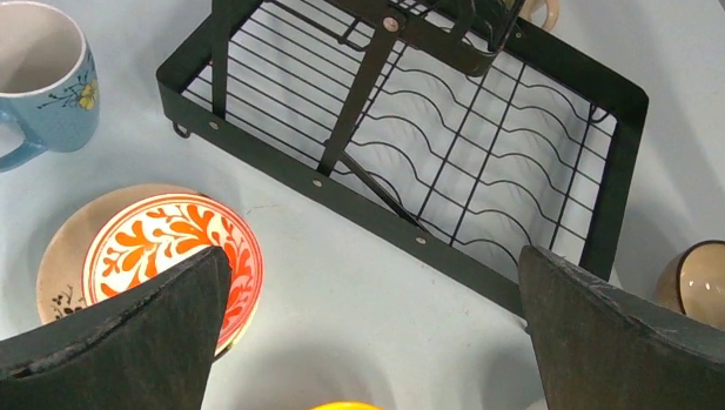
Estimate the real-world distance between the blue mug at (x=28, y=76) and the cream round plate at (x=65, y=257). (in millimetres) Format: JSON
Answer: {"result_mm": 149}
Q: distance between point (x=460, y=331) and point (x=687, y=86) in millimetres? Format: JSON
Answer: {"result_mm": 481}
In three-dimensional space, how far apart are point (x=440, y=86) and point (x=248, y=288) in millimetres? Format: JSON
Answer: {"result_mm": 291}
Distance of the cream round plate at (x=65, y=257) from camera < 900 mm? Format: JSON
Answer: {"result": true}
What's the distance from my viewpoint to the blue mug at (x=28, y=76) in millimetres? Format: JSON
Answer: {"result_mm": 401}
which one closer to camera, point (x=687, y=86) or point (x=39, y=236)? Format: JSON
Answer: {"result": "point (x=39, y=236)"}
